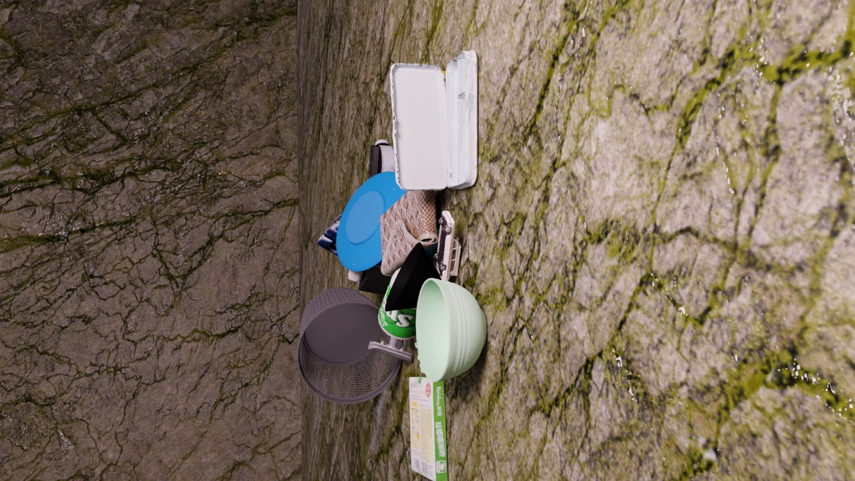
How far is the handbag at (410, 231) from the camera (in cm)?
110.1
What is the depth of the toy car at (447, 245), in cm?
96.8
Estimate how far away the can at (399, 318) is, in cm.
110.5
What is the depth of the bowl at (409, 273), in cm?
98.6
